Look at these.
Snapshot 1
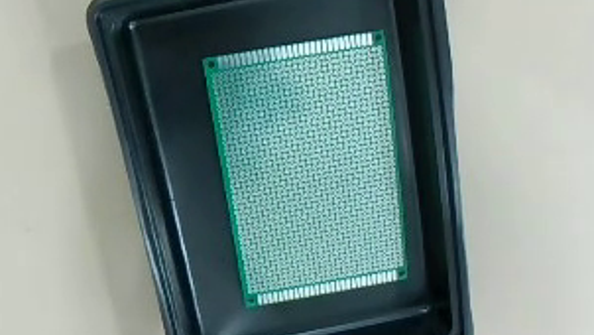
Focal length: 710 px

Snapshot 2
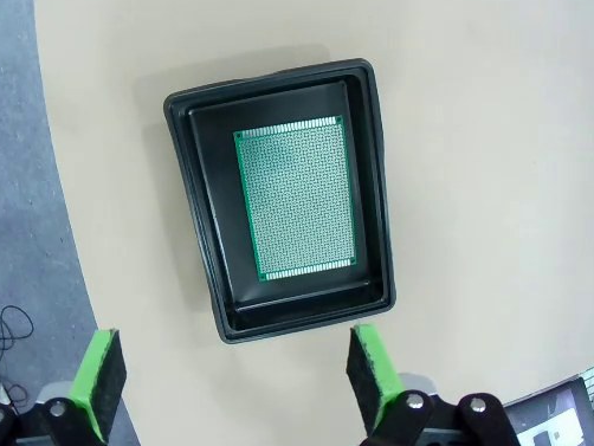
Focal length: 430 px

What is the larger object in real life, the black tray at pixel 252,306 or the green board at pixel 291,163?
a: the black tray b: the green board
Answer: a
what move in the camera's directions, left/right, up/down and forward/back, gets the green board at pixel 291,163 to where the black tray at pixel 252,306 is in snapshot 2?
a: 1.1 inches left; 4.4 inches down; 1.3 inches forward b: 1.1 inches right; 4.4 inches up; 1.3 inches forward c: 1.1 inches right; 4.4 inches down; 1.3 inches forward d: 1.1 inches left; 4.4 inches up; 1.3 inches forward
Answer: a
